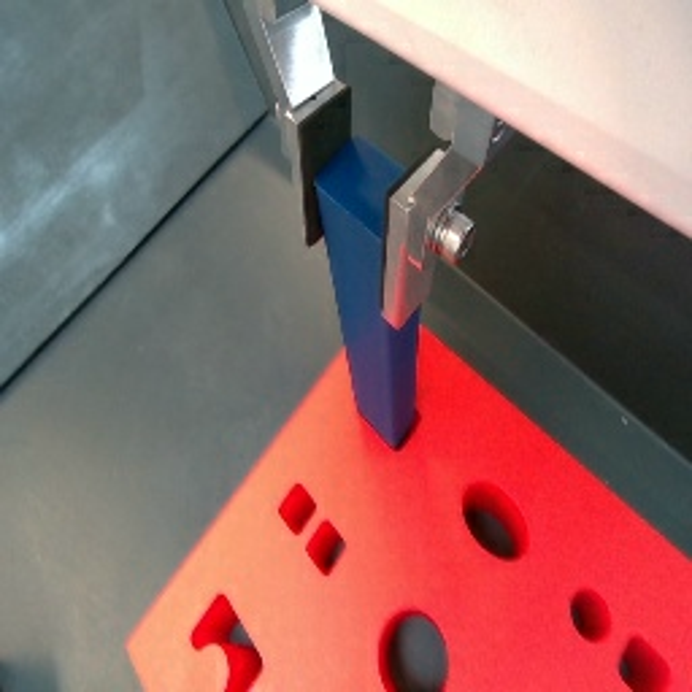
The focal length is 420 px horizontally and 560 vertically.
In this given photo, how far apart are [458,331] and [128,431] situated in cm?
27.7

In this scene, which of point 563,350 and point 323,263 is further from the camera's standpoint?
point 323,263

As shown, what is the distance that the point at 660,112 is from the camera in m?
0.057

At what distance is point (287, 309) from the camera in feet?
1.193

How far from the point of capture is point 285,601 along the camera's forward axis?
0.232 m

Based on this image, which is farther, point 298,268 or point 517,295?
point 298,268

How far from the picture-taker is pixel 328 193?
133 mm

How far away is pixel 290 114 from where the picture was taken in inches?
4.84

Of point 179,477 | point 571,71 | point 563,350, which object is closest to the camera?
point 571,71

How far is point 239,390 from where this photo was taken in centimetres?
34.4

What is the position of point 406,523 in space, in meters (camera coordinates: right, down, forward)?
(0.038, 0.074, 0.234)

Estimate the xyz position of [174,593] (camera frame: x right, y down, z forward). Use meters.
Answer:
(-0.096, 0.109, 0.245)

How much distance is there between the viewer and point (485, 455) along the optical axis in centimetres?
23.8

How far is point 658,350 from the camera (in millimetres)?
244

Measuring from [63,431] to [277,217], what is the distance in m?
0.238

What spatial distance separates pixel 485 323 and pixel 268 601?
0.212 m

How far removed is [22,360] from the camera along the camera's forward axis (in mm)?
400

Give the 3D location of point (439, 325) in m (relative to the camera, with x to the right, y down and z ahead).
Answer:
(0.079, -0.012, 0.329)

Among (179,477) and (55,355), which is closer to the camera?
(179,477)

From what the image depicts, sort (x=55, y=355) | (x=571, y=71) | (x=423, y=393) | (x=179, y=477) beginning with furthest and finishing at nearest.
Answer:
(x=55, y=355) > (x=179, y=477) > (x=423, y=393) > (x=571, y=71)

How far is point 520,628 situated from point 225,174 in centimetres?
39.6

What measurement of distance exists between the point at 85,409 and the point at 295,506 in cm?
22.5

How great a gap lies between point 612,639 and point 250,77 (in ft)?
1.543
